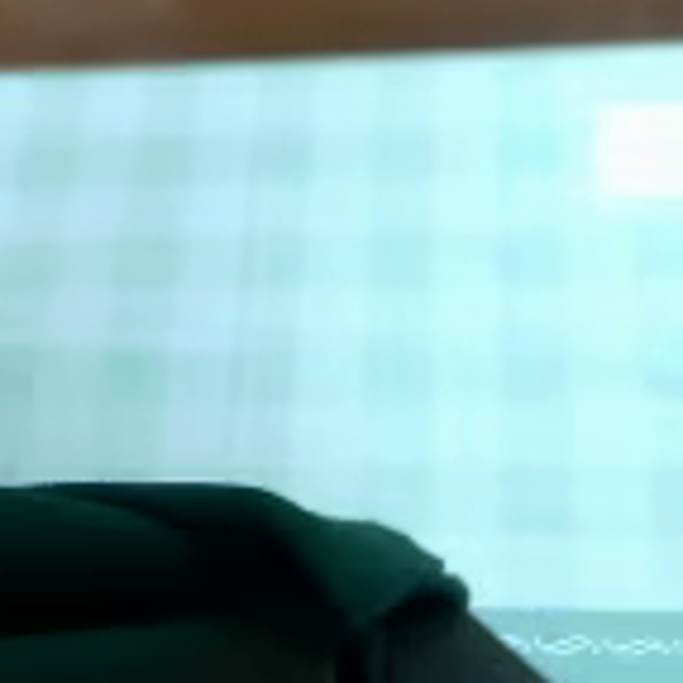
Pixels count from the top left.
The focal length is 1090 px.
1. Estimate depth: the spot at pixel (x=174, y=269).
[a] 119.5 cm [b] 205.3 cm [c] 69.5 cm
c
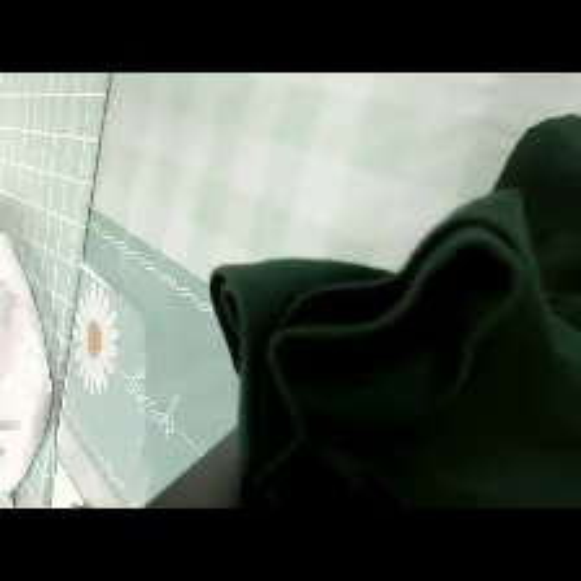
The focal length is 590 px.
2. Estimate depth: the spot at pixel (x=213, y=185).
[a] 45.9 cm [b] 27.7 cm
a
